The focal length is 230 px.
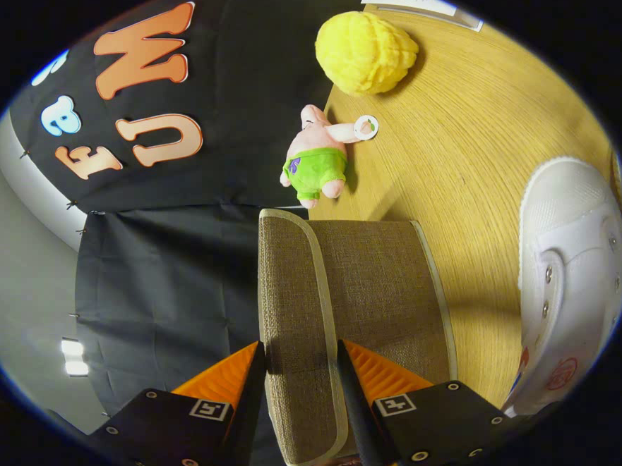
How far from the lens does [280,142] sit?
805 mm

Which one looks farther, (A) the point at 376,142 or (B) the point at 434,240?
(A) the point at 376,142

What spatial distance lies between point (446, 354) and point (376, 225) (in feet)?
0.604

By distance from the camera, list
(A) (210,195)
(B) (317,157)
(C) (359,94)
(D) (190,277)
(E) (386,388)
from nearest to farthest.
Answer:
(E) (386,388)
(C) (359,94)
(B) (317,157)
(D) (190,277)
(A) (210,195)

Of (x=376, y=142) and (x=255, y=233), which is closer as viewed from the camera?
(x=376, y=142)

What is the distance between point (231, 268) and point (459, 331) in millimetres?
913

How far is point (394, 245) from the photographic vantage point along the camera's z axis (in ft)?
0.771

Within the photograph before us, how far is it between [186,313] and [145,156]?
0.813 meters

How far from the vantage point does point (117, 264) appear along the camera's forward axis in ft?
2.937

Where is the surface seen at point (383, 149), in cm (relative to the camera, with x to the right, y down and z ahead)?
(11.5, -15.3, 33.6)

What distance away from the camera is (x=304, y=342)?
0.137 meters

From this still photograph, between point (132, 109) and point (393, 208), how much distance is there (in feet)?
2.852

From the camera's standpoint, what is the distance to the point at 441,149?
218 millimetres

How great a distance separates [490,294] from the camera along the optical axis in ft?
0.537

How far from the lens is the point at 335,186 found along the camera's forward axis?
0.416 meters

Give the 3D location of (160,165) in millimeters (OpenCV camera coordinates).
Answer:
(-646, -354, 816)

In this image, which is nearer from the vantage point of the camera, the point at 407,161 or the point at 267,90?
the point at 407,161

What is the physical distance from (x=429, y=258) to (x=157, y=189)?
1190mm

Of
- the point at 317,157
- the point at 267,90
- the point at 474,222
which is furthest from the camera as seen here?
the point at 267,90

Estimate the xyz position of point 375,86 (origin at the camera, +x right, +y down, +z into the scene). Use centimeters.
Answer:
(8.6, -22.2, 23.6)

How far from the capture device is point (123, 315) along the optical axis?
80.9cm

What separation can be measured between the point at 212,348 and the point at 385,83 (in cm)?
112.5

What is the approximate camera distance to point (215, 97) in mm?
562
